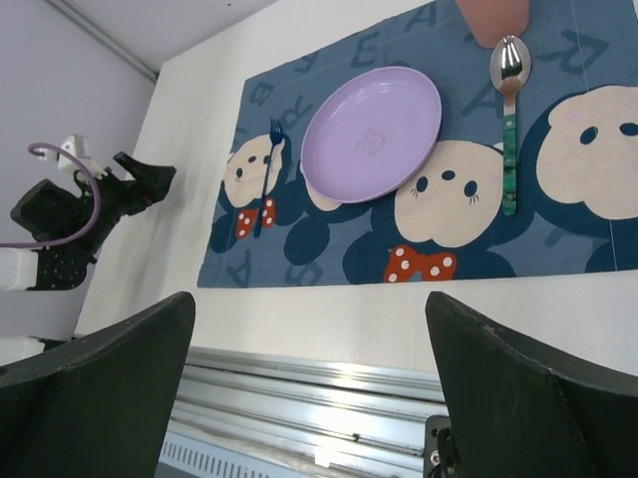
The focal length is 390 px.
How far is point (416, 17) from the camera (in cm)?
55.8
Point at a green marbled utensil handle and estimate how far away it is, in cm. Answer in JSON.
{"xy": [510, 109], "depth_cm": 42.0}
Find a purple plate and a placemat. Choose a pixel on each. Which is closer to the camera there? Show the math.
Purple plate: at (373, 133), depth ~ 52.0 cm
Placemat: at (442, 228), depth ~ 42.4 cm
Compare the depths: 42.4 < 52.0
Closer to the camera: placemat
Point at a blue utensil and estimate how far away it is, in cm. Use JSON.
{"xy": [275, 126], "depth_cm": 64.9}
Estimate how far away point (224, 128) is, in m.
0.737
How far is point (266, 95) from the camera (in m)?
0.700
